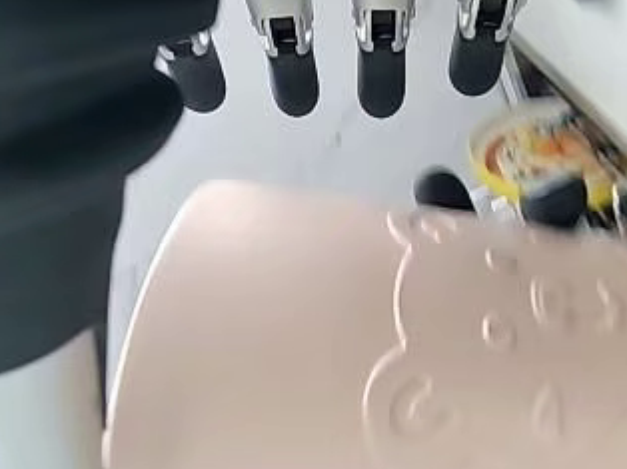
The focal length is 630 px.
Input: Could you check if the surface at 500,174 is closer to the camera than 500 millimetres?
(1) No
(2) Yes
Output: 1
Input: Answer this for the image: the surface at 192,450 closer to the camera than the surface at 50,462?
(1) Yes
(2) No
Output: 2
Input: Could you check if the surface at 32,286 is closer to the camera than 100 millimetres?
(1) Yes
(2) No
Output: 1
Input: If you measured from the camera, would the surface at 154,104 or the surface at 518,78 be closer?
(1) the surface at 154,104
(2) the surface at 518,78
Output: 1
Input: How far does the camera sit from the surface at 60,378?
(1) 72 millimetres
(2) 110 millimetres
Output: 1
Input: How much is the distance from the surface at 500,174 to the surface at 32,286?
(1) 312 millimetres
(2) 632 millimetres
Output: 2
